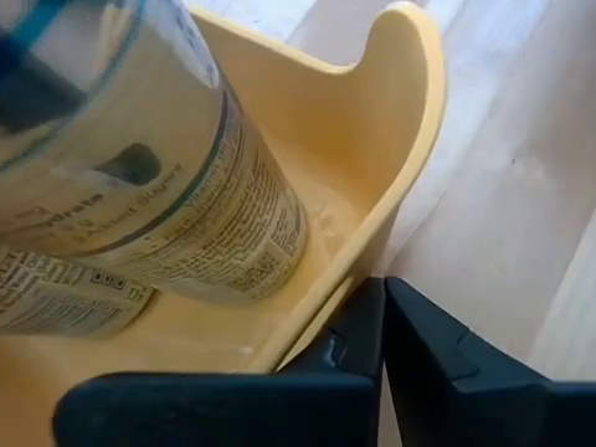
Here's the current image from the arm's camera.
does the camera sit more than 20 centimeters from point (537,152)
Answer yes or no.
No
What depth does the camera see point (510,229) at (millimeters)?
132 millimeters
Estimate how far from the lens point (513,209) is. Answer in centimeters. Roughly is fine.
13 centimeters
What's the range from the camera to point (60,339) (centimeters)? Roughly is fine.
15 centimeters
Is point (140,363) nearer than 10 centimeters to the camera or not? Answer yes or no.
No
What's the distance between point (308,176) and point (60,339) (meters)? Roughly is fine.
0.11 meters
